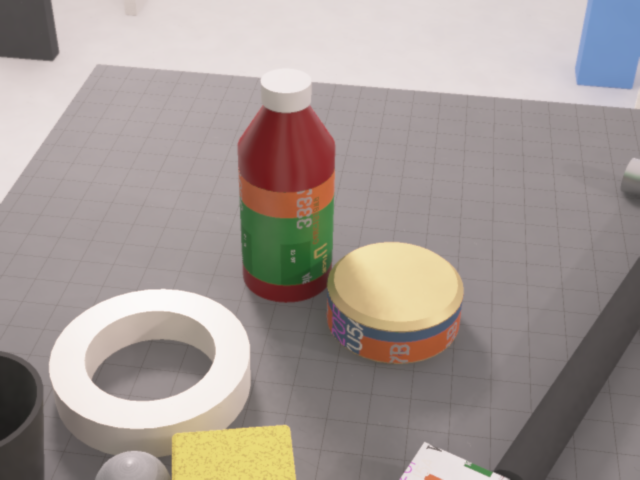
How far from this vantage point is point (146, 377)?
599 mm

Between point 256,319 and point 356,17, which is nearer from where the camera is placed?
point 256,319

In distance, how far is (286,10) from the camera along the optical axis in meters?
2.601

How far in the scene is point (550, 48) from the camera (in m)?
2.449

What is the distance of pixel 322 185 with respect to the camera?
0.610 m

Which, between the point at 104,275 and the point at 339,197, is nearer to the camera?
the point at 104,275

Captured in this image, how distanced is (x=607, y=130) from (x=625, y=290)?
243 mm

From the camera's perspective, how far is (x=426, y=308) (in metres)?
0.600

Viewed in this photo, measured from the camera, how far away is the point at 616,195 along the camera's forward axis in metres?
0.760

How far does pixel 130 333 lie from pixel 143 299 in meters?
0.022

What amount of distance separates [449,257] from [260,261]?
14.0 centimetres

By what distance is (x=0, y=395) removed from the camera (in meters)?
0.517

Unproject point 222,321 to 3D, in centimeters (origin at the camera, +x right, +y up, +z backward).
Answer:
(-5.9, -4.9, -60.4)

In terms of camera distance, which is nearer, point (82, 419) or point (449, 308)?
point (82, 419)

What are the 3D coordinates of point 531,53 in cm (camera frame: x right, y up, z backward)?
(51.5, 45.4, -242.6)

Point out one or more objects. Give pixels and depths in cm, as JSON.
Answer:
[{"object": "can", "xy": [394, 303], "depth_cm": 60.3}]

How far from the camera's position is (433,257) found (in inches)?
25.16

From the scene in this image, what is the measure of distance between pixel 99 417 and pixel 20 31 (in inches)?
76.92
